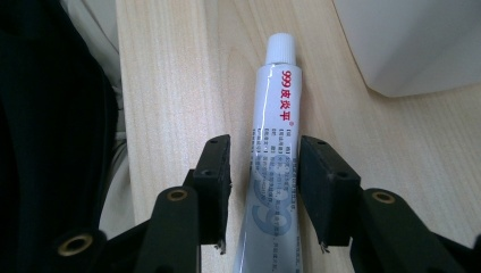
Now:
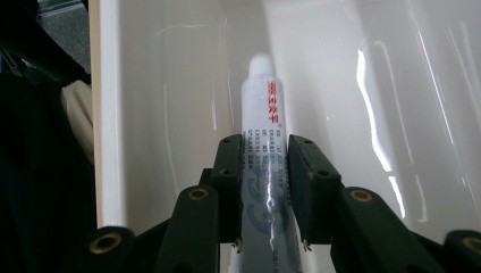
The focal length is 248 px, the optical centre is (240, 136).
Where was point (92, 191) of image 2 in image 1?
[102, 96]
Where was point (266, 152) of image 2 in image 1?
moved
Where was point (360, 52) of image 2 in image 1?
out of view
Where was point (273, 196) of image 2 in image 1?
moved
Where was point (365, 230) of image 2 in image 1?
on the gripper
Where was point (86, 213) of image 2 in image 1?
[95, 121]
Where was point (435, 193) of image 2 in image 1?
out of view
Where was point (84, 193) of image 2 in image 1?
[92, 97]
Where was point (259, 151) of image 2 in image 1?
moved
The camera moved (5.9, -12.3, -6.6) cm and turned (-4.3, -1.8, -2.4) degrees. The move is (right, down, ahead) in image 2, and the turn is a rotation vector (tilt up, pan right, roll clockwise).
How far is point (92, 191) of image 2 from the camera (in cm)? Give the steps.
Match in image 1: (102, 96)
Lens distortion: small
Without the rotation = (102, 96) rotated by (4.3, 1.8, 2.4) degrees = (112, 72)
Parallax in y = 72 - 191 = -119 px
Pixels from centre = 72 - 136 = -64 px
Depth = (focal length · move down - pixels from centre · move ahead) / parallax = (248 · (-12.3) - (-64) · (-6.6)) / (-119) = (-3050.4 - 422.4) / (-119) = -3472.8 / (-119) = 29.2 cm
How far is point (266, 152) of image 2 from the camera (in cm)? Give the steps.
Match in image 1: it moved, so can't triangulate
Depth by eye ≈ 8.9 cm
